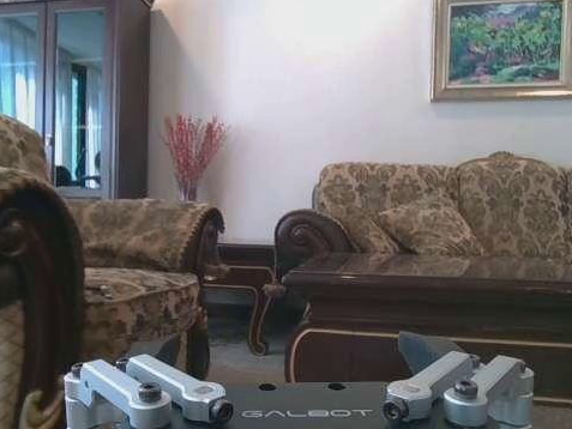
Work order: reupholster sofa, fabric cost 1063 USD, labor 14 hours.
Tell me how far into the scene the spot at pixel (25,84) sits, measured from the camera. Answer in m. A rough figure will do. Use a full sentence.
The distance from the camera to the spot at pixel (25,84) comes out to 2.8 m.
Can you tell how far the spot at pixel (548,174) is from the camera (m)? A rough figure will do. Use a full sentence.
The image puts the spot at pixel (548,174) at a depth of 2.5 m.
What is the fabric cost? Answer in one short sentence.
The fabric cost is 1063 USD.
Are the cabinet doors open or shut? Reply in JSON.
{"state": "shut"}
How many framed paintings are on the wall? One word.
One
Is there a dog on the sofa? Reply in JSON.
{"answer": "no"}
